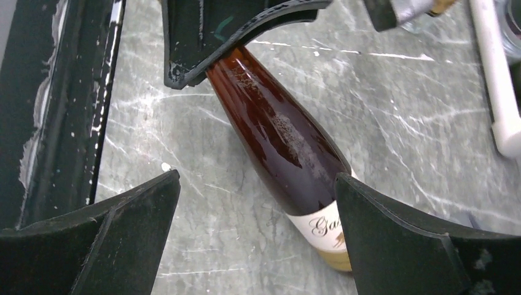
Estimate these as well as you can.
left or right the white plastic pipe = right
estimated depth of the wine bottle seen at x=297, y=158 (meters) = 0.204
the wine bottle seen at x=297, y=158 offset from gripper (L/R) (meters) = right by 0.030
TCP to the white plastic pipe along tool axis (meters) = 0.172
